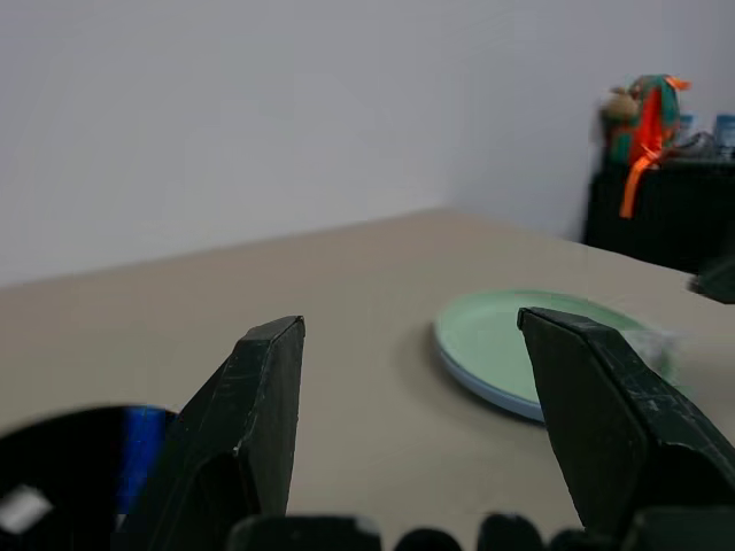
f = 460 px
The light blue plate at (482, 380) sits 33.3 cm from the camera.
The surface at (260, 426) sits 6.5 cm from the camera.
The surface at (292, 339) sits 9.0 cm from the camera.
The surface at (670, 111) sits 104.6 cm from the camera.
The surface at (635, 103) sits 106.3 cm from the camera.
